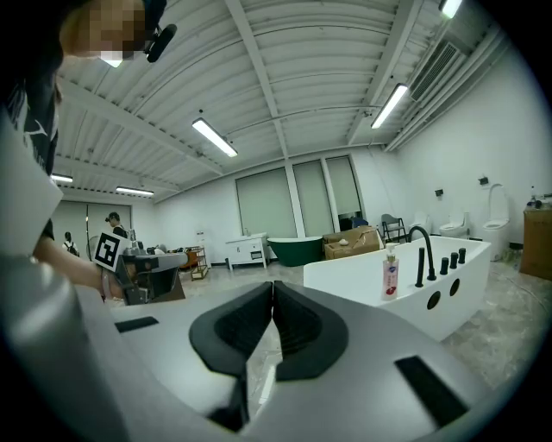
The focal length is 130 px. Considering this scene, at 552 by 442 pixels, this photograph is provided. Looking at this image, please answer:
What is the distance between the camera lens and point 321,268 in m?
1.041

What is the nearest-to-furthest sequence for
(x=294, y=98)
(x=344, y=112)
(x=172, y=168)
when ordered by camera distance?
1. (x=294, y=98)
2. (x=344, y=112)
3. (x=172, y=168)

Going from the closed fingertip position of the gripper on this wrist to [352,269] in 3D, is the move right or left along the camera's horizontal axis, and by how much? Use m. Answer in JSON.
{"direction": "right", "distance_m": 0.587}

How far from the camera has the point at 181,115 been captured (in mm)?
1529

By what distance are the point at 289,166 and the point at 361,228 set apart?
2.577 meters

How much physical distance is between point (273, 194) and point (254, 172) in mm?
949

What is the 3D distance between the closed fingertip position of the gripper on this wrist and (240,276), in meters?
3.073

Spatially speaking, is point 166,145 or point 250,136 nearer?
point 166,145

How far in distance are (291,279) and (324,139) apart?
3.478 meters

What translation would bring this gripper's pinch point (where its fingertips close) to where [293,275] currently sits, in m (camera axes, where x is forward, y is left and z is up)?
(2.279, -0.363, -1.051)

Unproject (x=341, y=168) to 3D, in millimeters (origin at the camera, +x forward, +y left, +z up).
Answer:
(3461, -1962, 1464)

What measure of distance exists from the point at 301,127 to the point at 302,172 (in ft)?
4.449

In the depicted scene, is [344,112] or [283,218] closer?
[344,112]

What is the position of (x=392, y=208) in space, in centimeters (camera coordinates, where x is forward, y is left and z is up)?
(294.8, -328.4, 28.4)

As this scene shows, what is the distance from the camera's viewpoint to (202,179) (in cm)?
391.6

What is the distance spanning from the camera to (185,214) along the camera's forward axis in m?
4.284

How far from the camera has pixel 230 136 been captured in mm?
2474

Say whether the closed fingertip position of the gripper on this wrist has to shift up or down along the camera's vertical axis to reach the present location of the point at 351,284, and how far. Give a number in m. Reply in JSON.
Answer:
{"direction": "down", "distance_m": 0.340}

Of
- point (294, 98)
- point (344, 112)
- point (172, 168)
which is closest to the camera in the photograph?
point (294, 98)

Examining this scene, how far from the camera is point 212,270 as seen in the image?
11.443ft

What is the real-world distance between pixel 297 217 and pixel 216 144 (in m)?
2.603

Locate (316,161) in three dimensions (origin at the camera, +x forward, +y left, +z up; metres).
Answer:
(3.601, -1.241, 1.712)

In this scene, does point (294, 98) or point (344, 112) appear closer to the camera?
point (294, 98)

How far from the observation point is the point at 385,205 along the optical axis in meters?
3.004

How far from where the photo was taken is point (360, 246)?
1.797m

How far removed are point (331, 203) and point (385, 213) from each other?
1.586 m

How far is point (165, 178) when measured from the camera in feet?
10.796
